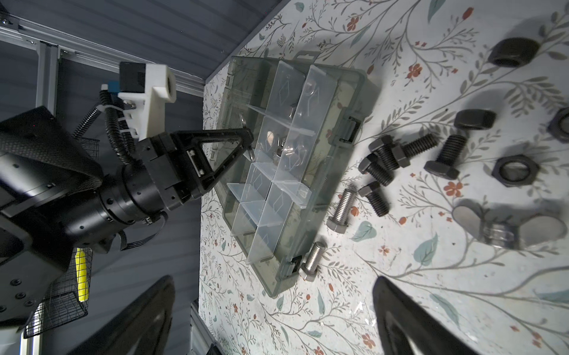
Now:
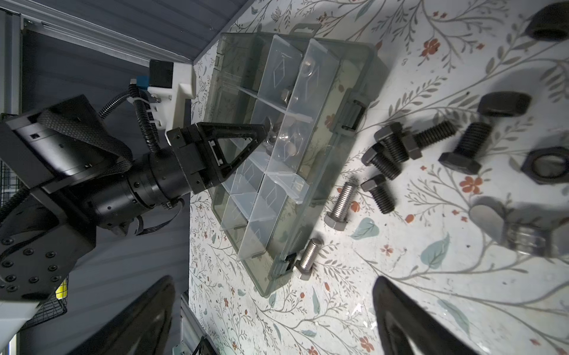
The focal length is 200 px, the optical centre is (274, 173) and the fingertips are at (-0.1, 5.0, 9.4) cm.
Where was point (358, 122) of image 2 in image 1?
[354, 136]
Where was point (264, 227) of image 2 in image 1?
[271, 233]
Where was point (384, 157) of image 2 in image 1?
[378, 165]
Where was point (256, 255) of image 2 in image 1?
[264, 260]
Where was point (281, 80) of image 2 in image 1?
[286, 98]
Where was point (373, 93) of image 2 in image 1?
[367, 110]
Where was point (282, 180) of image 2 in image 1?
[288, 187]
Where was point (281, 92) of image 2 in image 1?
[286, 109]
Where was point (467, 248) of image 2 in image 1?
[453, 246]
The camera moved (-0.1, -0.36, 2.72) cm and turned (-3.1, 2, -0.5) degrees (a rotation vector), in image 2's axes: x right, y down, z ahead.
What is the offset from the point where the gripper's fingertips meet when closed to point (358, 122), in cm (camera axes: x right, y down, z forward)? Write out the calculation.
In image 1: (354, 136)
Lens distortion: small
With the camera's turn undone = (354, 136) rotated by (3.1, -2, 0.5) degrees = (347, 126)
Parallax in x = 347 - 358 = -11 px
Pixels from centre = 347 - 274 = 73 px
Depth = (focal length · move right - pixels from centre · move ahead) / parallax = (200 · (-0.1) - 73 · 2.72) / (-11) = (-20 - 198.56) / (-11) = -218.56 / (-11) = 19.9 cm
Right of the camera ≈ 8.4 cm
Down from the camera ≈ -4.7 cm
Offset = (right, down, depth) - fingertips = (8.4, -4.7, 19.9) - (-0.1, 5.0, 9.4) = (8.5, -9.7, 10.5) cm
Between the fingers? no
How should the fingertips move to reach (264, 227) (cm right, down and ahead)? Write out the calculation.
In image 1: (271, 233)
Lens distortion: small
With the camera's turn undone = (271, 233) rotated by (3.1, -2, 0.5) degrees = (264, 221)
Parallax in y = 221 - 227 = -6 px, too small to triangulate
Estimated depth ≈ 30.5 cm
Right of the camera ≈ -1.5 cm
Down from the camera ≈ 7.9 cm
Offset = (right, down, depth) - fingertips = (-1.5, 7.9, 30.5) - (-0.1, 5.0, 9.4) = (-1.4, 2.9, 21.1) cm
Between the fingers? no
